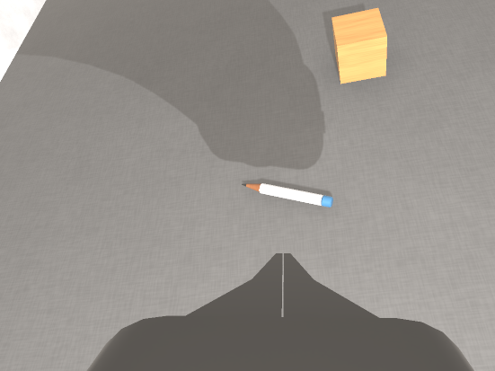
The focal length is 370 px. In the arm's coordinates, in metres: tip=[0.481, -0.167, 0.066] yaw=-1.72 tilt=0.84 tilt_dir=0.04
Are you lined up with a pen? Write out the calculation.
Pen: at (292, 194)
Going straight down, the gripper lands at: (317, 325)
Gap right in the image ≈ -0.016 m
Gap up in the image ≈ 0.107 m
Image right, in the arm's axes = (cos(yaw), sin(yaw)) = (cos(-1.72), sin(-1.72)) = (-0.149, -0.989)
Image up, in the arm's axes = (-sin(yaw), cos(yaw)) = (0.989, -0.149)
Move = gap right × image right + gap up × image up = -0.016 × (-0.149, -0.989) + 0.107 × (0.989, -0.149) = (0.108, 0.000) m
Target = tip + move = (0.481, -0.167) + (0.108, 0.000) = (0.589, -0.167) m
Length of the move = √(0.108² + 0.000²) = 0.108 m
Lined up (within 0.02 m)? 0.108 ≥ 0.02, so no
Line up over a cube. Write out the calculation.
Cube: at (360, 45)
Going straight down, the gripper lands at: (317, 325)
Gap right in the image ≈ 0.056 m
Gap up in the image ≈ 0.244 m
Image right, in the arm's axes = (cos(yaw), sin(yaw)) = (cos(-1.72), sin(-1.72)) = (-0.149, -0.989)
Image up, in the arm's axes = (-sin(yaw), cos(yaw)) = (0.989, -0.149)
Move = gap right × image right + gap up × image up = 0.056 × (-0.149, -0.989) + 0.244 × (0.989, -0.149) = (0.233, -0.092) m
Target = tip + move = (0.481, -0.167) + (0.233, -0.092) = (0.714, -0.259) m
Length of the move = √(0.233² + (-0.092)²) = 0.251 m
Lined up before the move (within 0.02 m)? 0.251 ≥ 0.02, so no
